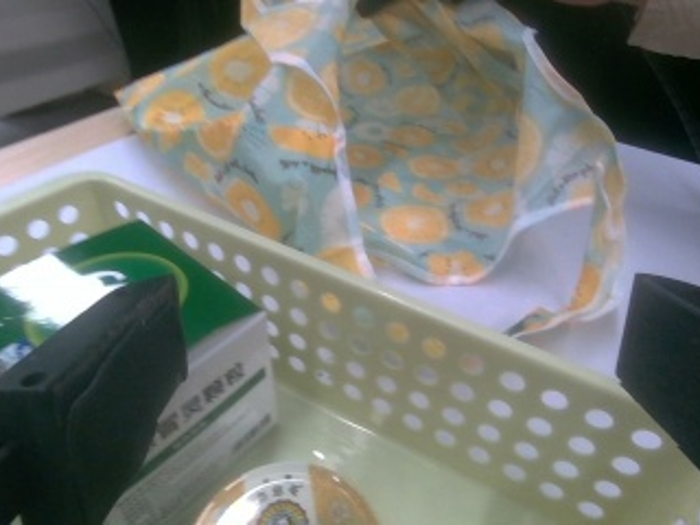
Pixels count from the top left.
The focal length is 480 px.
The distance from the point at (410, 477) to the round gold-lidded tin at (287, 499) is 2.4 inches.
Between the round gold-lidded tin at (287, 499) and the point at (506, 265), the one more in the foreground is the round gold-lidded tin at (287, 499).
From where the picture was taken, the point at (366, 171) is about 15.3 inches away.
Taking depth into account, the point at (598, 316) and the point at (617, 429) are 4.9 inches apart.
